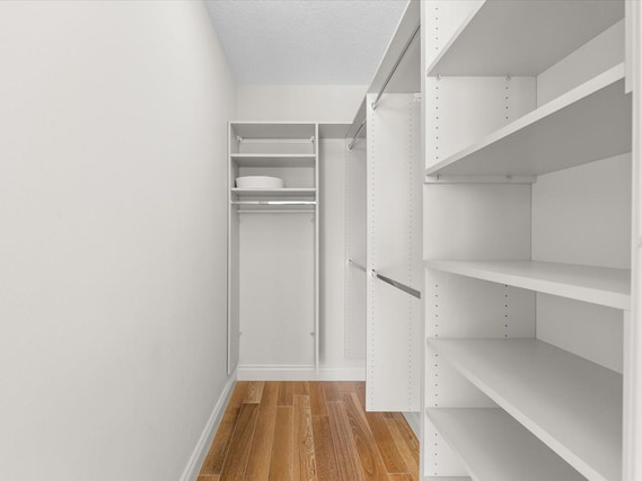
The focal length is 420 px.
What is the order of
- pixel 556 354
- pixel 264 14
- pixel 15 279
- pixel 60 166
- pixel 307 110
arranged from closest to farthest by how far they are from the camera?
pixel 15 279
pixel 60 166
pixel 556 354
pixel 264 14
pixel 307 110

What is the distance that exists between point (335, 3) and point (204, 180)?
1134 mm

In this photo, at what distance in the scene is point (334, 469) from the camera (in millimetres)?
1984

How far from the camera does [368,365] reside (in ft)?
7.28

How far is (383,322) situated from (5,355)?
5.88ft

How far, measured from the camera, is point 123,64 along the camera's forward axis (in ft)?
3.87

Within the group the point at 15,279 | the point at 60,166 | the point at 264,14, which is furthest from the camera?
the point at 264,14

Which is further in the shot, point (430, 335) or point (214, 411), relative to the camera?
point (214, 411)

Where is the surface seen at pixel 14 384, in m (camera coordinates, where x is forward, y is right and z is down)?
(0.72, -0.53, 0.25)

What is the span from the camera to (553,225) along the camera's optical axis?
1189 mm

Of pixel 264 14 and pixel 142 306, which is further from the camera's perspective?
pixel 264 14

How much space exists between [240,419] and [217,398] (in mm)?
200

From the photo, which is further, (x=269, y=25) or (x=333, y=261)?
(x=333, y=261)

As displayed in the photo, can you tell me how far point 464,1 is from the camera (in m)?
1.24

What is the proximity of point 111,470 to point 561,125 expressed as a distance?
1.33 meters

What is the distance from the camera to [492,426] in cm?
116

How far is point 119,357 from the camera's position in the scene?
115 cm

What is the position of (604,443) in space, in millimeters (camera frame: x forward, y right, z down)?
(664, 449, 322)

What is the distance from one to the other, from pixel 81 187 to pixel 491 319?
3.83 feet

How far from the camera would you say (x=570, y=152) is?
0.98 metres

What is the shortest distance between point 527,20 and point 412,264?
1477 millimetres

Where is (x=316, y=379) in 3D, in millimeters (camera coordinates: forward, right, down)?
(3226, -35, 1070)

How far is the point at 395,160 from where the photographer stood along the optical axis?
2.25 metres
